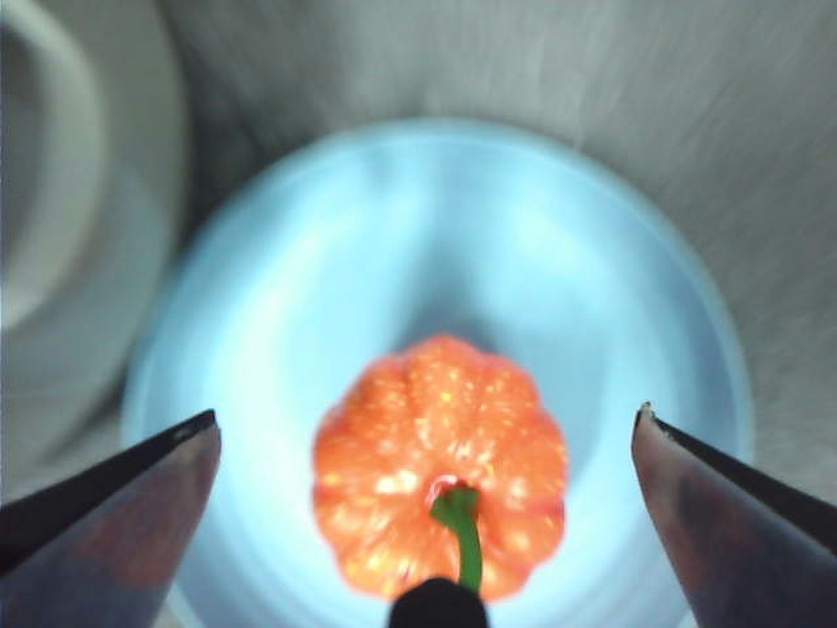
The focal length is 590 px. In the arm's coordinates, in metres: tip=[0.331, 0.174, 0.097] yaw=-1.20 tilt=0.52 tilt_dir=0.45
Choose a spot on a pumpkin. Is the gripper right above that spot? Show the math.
Pumpkin: pixel (441, 472)
Where the gripper would land: (432, 421)
Error right in the picture ≈ 0.002 m
Error up in the picture ≈ -0.014 m
Picture right, in the arm's axes = (cos(yaw), sin(yaw)) = (cos(-1.20), sin(-1.20)) = (0.362, -0.932)
Picture up, in the arm's axes = (-sin(yaw), cos(yaw)) = (0.932, 0.362)
Move = error right · picture right + error up · picture up = 0.002 · (0.362, -0.932) + (-0.014) · (0.932, 0.362) = (-0.012, -0.007) m
New position = tip + move = (0.331, 0.174) + (-0.012, -0.007) = (0.319, 0.167) m
Distance to move = √((-0.012)² + (-0.007)²) = 0.014 m
Lined up (within 0.02 m)? 0.014 < 0.02, so yes
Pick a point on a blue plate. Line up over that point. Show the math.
Blue plate: pixel (328, 262)
Where the gripper would land: (432, 421)
Error right in the picture ≈ -0.041 m
Error up in the picture ≈ 0.057 m
Picture right, in the arm's axes = (cos(yaw), sin(yaw)) = (cos(-1.20), sin(-1.20)) = (0.362, -0.932)
Picture up, in the arm's axes = (-sin(yaw), cos(yaw)) = (0.932, 0.362)
Move = error right · picture right + error up · picture up = -0.041 · (0.362, -0.932) + 0.057 · (0.932, 0.362) = (0.038, 0.059) m
New position = tip + move = (0.331, 0.174) + (0.038, 0.059) = (0.369, 0.233) m
Distance to move = √(0.038² + 0.059²) = 0.070 m
Lined up already (within 0.02 m)? 0.070 ≥ 0.02, so no
